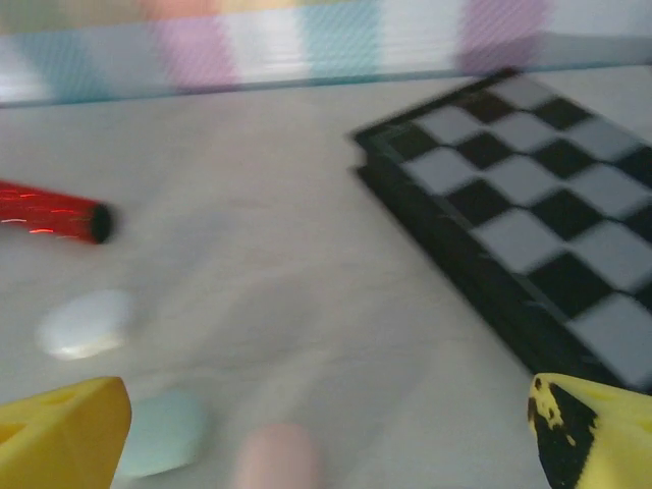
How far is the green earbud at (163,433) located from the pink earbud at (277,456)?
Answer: 2.7 inches
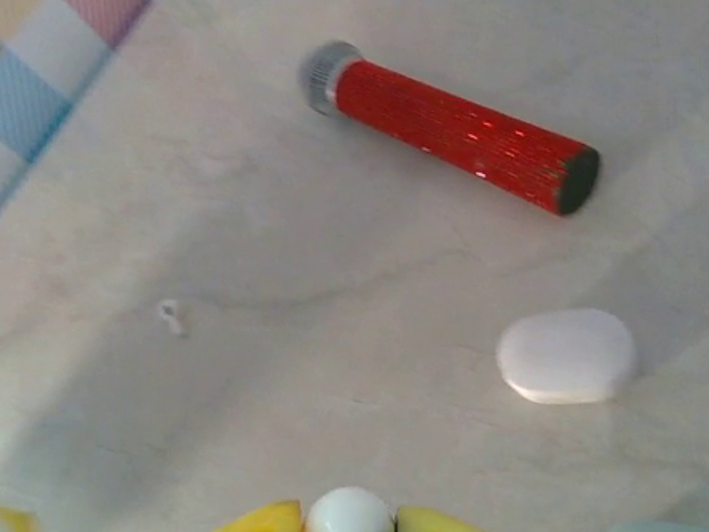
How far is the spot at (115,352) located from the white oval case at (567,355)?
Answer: 13.0 inches
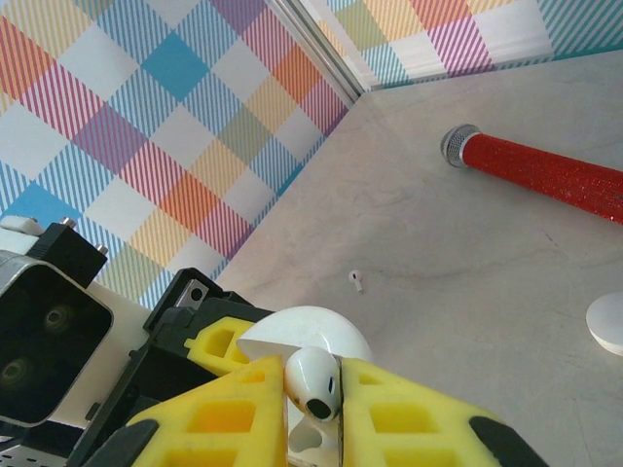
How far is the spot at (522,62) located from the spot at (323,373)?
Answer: 24.4 inches
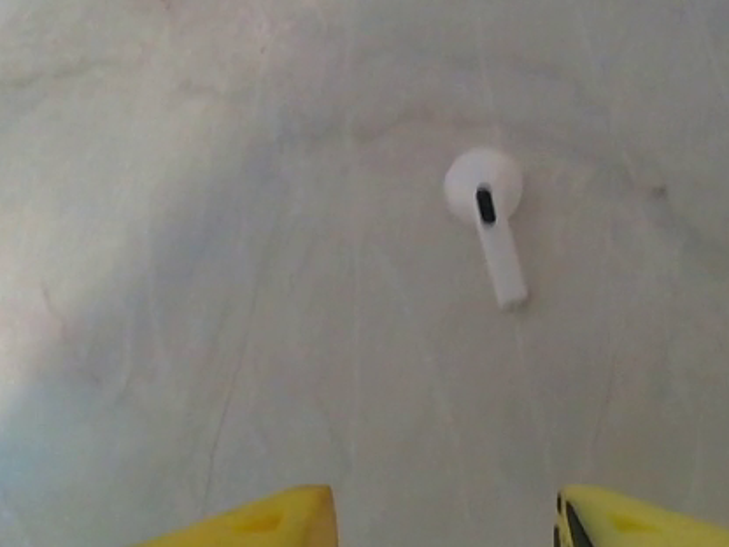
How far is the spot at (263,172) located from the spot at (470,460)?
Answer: 3.7 inches
